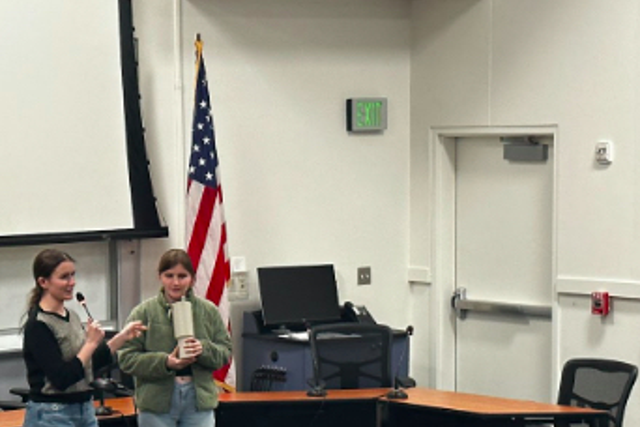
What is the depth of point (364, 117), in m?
9.734
